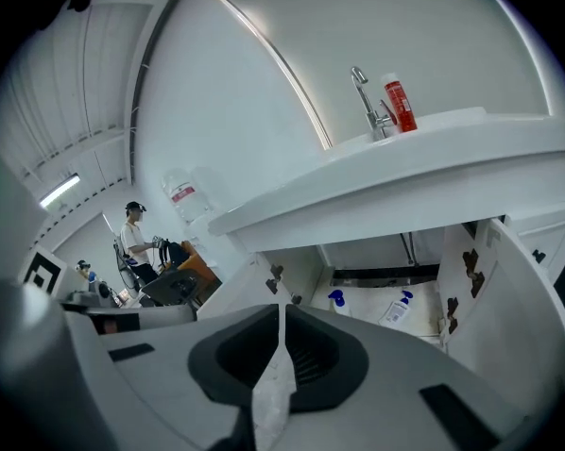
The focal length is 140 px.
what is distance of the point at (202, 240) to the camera about 42.6 in
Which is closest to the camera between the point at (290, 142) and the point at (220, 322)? the point at (220, 322)
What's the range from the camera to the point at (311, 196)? about 8.3 in
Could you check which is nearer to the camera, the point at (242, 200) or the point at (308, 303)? the point at (308, 303)
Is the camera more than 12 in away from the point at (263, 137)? yes
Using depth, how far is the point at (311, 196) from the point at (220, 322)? about 7.5 in
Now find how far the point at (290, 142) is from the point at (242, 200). about 21.5 in
